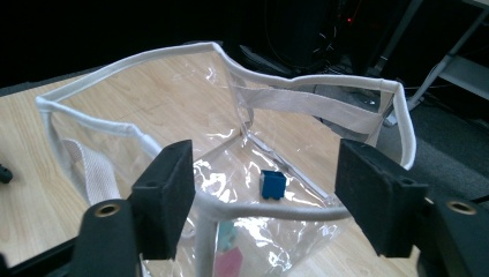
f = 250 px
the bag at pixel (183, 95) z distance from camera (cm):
47.9
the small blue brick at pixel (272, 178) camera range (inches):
13.4
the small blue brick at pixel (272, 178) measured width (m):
0.033
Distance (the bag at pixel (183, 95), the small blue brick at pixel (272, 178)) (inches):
9.8
